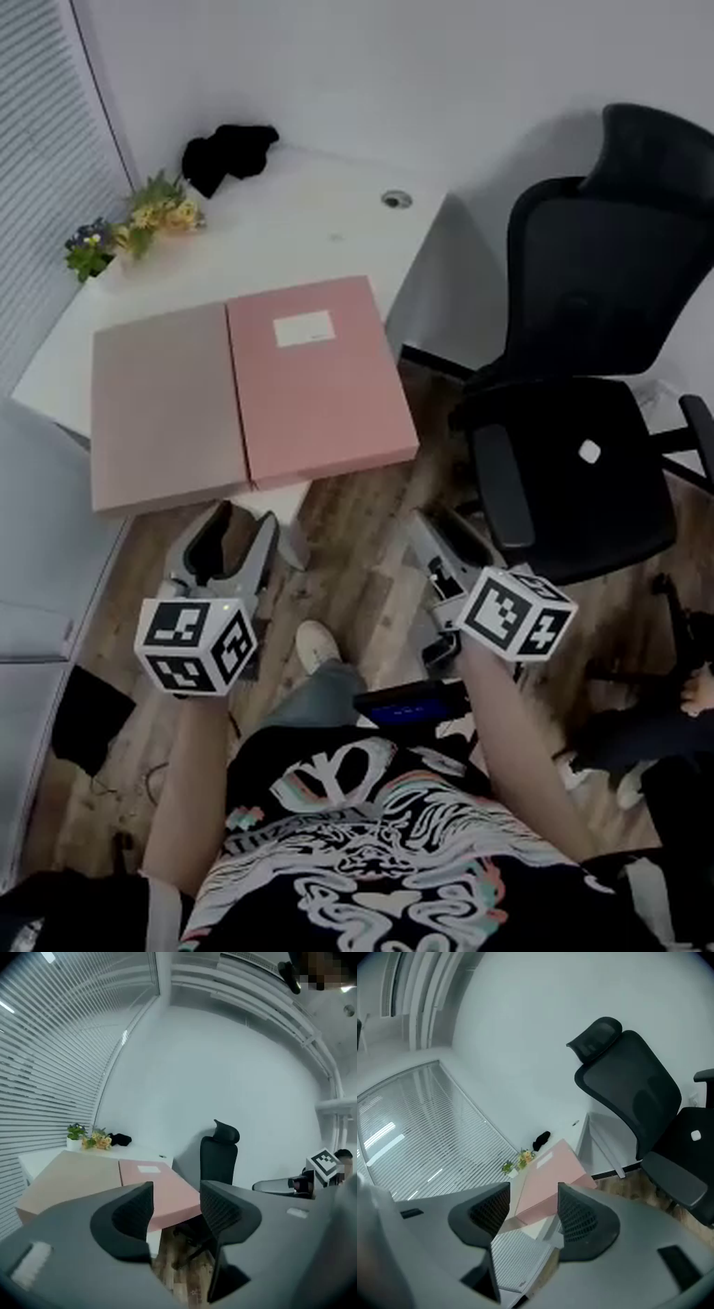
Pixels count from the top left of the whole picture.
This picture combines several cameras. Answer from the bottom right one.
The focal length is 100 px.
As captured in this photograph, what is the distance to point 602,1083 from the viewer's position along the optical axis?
42.9 centimetres

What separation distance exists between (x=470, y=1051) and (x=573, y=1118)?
140.2 cm

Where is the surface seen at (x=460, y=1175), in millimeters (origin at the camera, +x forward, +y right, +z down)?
(651, -558, 337)

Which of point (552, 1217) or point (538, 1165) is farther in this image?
point (538, 1165)

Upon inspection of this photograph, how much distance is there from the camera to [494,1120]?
0.997 meters

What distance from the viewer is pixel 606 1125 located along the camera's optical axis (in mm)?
739

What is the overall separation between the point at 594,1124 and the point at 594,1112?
0.106 meters

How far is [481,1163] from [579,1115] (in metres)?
0.879

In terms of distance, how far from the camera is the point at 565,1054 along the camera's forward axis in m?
0.627

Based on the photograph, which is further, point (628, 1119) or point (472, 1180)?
point (472, 1180)

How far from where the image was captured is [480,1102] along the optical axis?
3.253ft

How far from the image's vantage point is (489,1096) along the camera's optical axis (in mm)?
1093

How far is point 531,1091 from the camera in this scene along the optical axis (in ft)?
2.951

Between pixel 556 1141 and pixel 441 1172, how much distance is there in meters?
0.886

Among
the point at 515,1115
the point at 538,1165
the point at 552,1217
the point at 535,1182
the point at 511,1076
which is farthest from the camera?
the point at 515,1115

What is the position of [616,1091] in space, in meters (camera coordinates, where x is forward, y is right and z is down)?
(0.410, 0.381, -0.181)

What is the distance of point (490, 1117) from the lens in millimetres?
986

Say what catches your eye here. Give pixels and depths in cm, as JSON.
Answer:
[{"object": "pink folder", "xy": [550, 1181], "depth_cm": 29.4}]
